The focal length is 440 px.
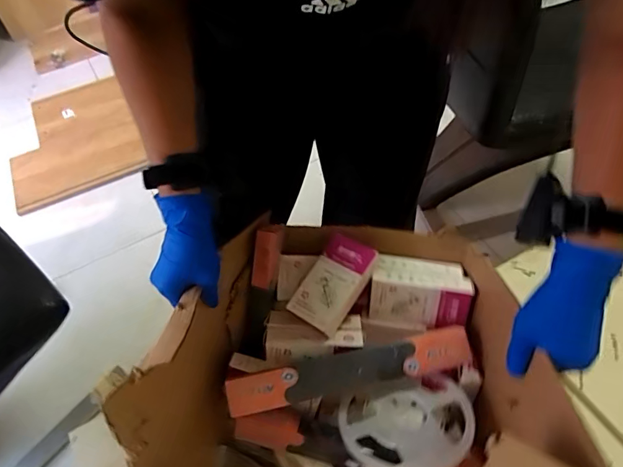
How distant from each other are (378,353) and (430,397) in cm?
7.8

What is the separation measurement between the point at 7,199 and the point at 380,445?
71.63 inches

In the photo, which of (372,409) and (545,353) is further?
(372,409)

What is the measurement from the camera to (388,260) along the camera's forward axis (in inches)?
24.57

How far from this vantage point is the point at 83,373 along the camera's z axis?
43.10 inches

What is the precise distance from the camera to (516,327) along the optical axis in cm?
44.3

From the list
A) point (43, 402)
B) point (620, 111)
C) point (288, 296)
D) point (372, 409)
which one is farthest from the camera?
point (43, 402)

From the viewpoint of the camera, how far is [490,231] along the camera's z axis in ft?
4.28

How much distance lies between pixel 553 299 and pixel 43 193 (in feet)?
5.07

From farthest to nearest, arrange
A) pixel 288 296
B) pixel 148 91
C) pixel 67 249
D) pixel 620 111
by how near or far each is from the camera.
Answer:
pixel 67 249, pixel 288 296, pixel 148 91, pixel 620 111

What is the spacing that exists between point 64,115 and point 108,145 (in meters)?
0.25

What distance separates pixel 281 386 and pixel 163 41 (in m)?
0.40

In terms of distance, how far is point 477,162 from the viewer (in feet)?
4.00

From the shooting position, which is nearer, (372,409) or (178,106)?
(178,106)

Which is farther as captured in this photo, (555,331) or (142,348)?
(142,348)

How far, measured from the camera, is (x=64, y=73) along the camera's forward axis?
1.86m

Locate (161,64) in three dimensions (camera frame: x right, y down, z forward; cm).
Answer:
(-14.6, -16.4, 41.8)

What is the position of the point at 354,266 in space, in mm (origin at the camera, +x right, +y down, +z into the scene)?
(56, 44, 584)

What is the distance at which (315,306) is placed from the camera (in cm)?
56.9

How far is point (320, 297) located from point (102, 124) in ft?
4.46

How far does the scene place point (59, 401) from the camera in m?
1.05

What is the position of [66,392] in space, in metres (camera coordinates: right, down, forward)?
(-0.616, 0.399, 1.065)

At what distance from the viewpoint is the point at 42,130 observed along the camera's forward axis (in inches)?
63.19
